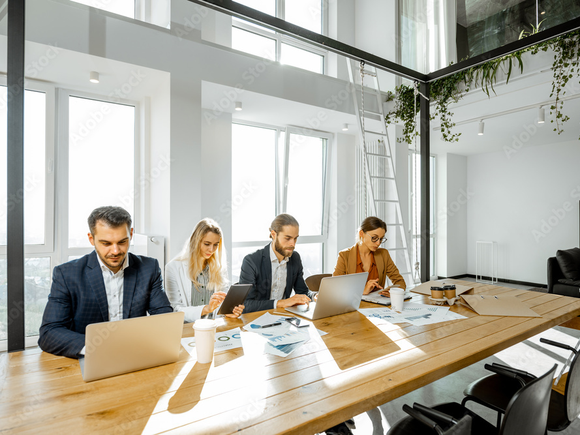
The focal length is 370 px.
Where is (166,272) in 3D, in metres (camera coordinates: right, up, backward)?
(-0.82, -0.36, -2.40)

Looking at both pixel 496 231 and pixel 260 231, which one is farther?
pixel 496 231

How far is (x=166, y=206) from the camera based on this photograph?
3530 mm

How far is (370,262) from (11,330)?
2442 millimetres

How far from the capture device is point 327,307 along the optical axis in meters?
1.95

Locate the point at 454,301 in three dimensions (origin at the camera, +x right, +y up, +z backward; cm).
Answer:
(105, -54, -237)

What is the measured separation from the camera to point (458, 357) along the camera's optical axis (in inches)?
57.6

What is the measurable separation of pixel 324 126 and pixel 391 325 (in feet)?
13.1

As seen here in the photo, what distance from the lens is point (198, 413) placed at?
3.31ft

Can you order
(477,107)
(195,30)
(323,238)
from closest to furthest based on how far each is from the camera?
(195,30) < (477,107) < (323,238)

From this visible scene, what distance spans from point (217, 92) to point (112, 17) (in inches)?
46.4

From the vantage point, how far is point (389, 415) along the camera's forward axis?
2494 mm

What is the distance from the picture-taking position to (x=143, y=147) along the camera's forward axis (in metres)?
4.04

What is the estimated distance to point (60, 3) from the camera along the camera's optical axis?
2.86 meters

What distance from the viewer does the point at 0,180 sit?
3491 millimetres

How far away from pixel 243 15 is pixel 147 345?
1765 millimetres

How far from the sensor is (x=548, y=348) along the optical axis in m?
3.81

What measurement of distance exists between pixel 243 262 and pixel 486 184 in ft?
22.5

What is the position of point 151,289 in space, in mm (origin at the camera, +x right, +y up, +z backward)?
(-707, -365, -1840)

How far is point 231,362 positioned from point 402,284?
6.68ft

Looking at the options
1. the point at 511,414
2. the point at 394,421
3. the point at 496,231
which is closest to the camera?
the point at 511,414

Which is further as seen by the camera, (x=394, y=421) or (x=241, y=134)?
(x=241, y=134)

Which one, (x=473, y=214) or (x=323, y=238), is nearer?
(x=323, y=238)
